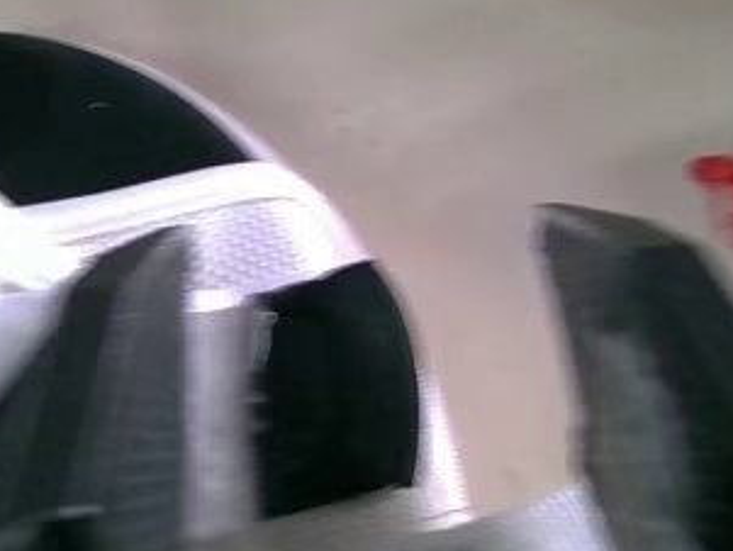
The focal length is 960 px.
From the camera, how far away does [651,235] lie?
0.293 feet

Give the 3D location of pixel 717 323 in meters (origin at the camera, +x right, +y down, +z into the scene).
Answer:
(0.028, 0.004, 0.078)

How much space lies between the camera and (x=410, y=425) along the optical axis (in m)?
0.108

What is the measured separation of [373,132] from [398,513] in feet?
0.240

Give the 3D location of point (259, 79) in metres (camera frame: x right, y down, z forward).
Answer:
(-0.019, -0.035, 0.165)

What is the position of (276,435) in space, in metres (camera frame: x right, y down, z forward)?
(-0.010, 0.018, 0.110)

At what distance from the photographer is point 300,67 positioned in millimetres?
164

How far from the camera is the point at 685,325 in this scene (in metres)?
0.078

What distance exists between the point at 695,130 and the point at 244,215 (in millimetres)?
70

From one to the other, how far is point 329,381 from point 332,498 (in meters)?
0.013

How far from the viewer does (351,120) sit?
159 millimetres

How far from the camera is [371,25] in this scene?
0.162 metres

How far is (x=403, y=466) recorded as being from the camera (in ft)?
0.345

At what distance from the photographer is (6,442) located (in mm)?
71

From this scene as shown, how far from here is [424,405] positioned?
110mm

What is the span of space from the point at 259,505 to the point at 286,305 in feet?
0.081

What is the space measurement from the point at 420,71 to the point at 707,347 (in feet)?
0.305

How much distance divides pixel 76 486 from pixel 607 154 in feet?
0.343
